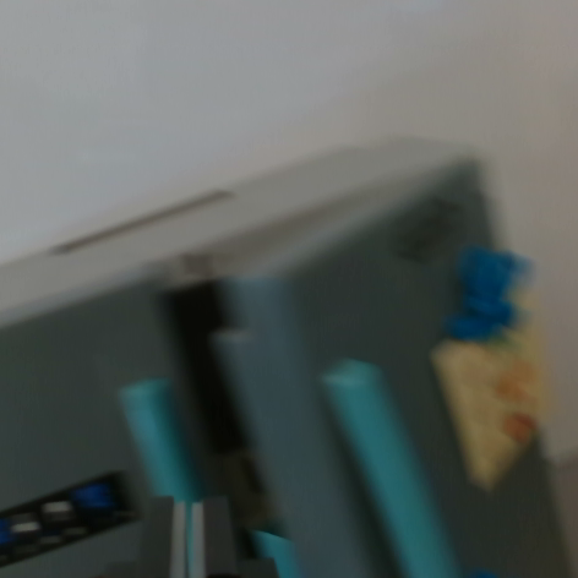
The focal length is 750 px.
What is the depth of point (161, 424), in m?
0.360
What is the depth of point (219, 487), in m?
0.384
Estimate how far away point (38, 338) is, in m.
0.357
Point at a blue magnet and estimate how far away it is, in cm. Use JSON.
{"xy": [486, 290], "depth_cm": 38.2}
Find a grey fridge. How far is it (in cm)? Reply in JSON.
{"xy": [15, 407], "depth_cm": 36.2}
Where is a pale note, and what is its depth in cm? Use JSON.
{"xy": [499, 401], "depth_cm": 39.0}
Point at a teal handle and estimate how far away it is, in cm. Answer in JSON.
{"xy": [388, 468], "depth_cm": 30.7}
